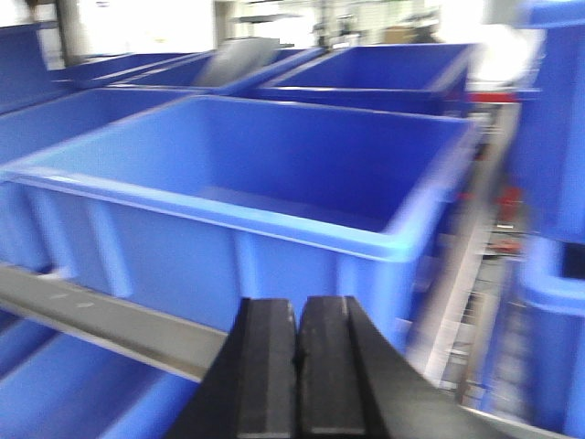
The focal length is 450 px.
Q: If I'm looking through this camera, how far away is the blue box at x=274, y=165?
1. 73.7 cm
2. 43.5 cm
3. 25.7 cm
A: 1. 73.7 cm
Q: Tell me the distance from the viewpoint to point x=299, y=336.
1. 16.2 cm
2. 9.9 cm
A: 2. 9.9 cm
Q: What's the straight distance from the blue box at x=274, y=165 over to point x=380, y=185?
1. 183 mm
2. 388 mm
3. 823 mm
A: 1. 183 mm
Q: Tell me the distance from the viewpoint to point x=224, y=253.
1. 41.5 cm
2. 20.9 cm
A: 1. 41.5 cm
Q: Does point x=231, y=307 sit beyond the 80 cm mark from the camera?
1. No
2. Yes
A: 1. No
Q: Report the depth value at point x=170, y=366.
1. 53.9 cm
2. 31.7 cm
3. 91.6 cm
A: 1. 53.9 cm
